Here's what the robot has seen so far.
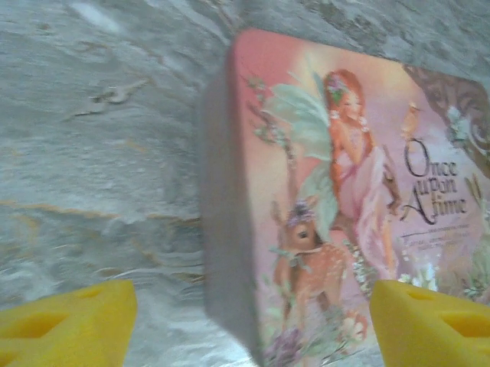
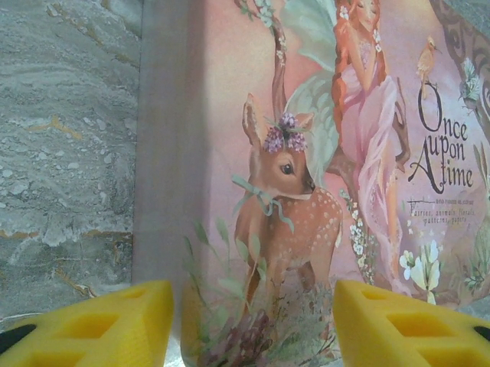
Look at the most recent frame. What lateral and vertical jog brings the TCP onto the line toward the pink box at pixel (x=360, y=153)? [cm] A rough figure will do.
Right 4 cm / up 3 cm

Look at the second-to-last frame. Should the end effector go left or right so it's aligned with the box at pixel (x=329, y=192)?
Right

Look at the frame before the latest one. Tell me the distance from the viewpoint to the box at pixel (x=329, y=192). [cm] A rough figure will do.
17 cm

